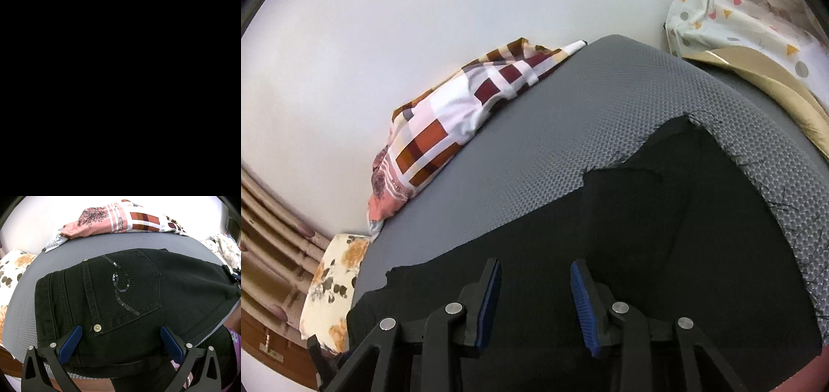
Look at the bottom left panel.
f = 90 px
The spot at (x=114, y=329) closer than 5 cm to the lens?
No.
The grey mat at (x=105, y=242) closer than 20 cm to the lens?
No.
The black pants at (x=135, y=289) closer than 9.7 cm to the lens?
No.
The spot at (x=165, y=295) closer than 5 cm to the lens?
No.
